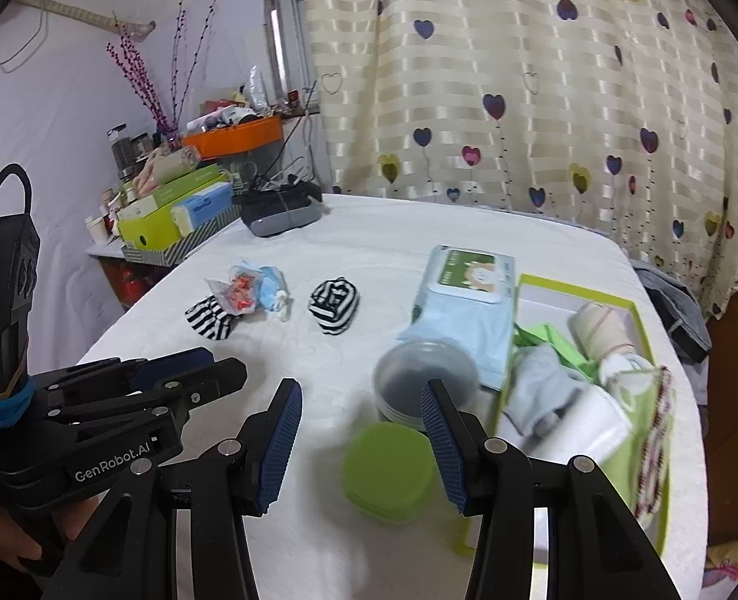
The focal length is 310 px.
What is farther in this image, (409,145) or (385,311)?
(409,145)

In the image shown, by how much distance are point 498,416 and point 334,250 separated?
33.8 centimetres

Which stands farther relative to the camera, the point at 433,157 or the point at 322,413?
the point at 433,157

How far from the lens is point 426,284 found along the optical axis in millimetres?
258

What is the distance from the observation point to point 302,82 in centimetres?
77.2

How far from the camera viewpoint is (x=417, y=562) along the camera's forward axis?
14.0cm

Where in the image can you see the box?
(635,314)

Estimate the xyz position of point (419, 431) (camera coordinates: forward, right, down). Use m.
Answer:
(0.161, 0.029, 0.073)

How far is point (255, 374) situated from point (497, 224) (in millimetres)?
438

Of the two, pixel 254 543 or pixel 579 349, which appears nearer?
pixel 254 543

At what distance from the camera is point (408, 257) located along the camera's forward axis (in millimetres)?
422

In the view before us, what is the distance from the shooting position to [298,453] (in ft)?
0.696

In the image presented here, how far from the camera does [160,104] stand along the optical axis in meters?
0.722

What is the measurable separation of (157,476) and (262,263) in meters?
0.415

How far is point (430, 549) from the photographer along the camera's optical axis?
0.480 ft

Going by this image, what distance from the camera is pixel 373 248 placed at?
0.447 m

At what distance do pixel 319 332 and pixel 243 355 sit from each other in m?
0.083

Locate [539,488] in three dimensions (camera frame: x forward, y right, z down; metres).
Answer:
(0.062, 0.046, 0.049)
